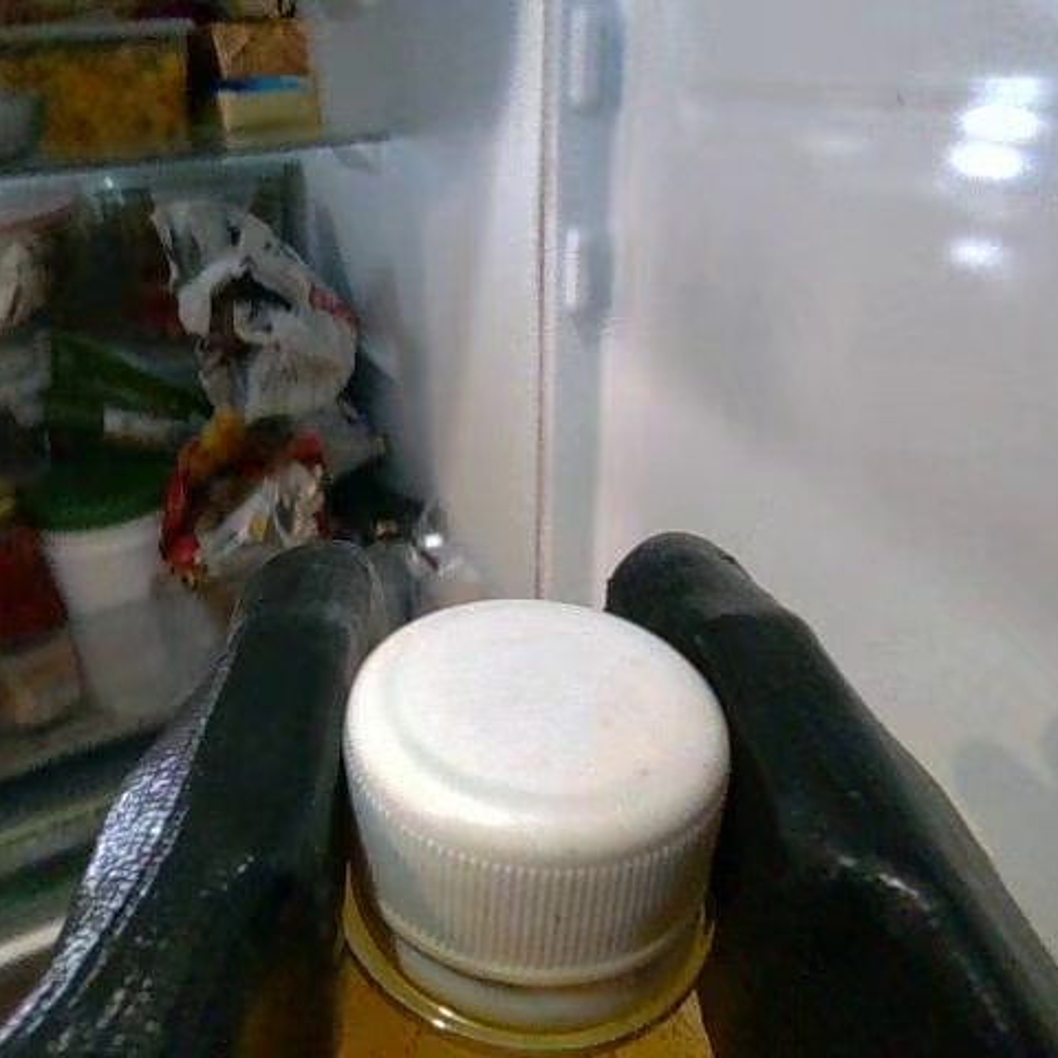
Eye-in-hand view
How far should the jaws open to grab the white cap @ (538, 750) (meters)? That'd be about 0.025 meters.
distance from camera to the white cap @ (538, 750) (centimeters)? 6.2 centimeters, roughly.
